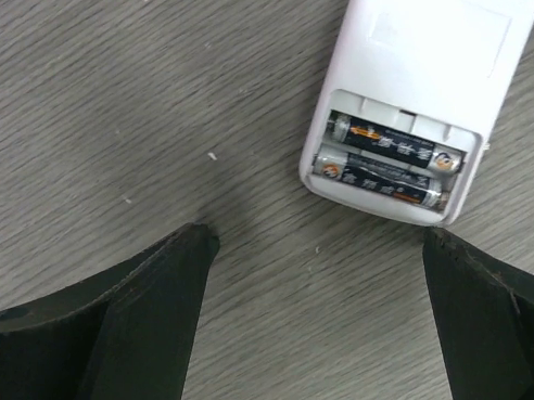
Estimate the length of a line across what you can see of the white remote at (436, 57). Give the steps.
True span ≈ 5.2 cm
Opposite edges: (341, 26), (510, 82)
Apparent span = √((510 - 341)² + (82 - 26)²) = 178 px
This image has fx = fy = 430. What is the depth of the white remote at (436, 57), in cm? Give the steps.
Distance = focal length × true span / apparent span = 430 × 5.2 / 178 = 12.6 cm
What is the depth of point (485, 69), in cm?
12.4
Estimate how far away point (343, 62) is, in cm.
12.5
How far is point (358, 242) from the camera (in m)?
0.15
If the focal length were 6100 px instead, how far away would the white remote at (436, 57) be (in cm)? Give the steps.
Distance = focal length × true span / apparent span = 6100 × 5.2 / 178 = 178.2 cm
